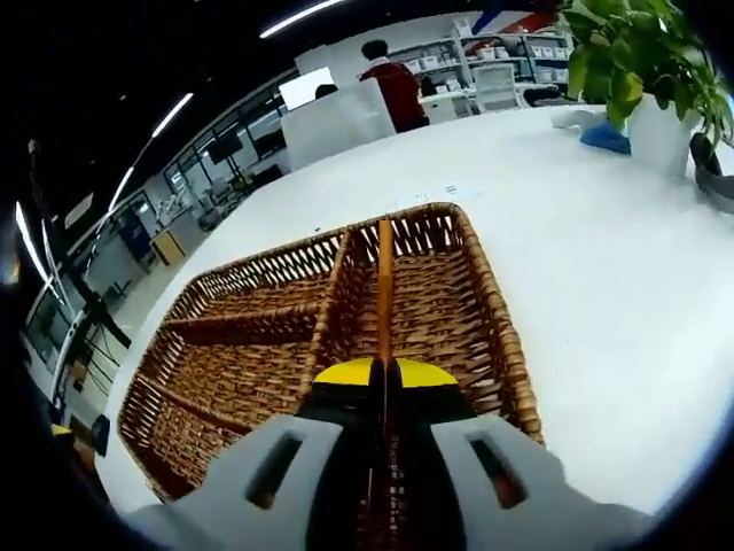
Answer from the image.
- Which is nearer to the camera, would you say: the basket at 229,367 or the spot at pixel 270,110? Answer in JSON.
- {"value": "basket at 229,367"}
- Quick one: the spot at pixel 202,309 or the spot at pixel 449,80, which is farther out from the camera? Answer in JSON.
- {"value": "spot at pixel 449,80"}
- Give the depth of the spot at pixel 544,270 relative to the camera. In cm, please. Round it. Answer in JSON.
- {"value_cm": 16}
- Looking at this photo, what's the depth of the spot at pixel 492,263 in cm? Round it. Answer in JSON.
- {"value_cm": 19}
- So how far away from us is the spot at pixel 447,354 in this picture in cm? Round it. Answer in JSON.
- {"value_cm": 14}
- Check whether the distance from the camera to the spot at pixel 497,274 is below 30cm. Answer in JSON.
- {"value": true}
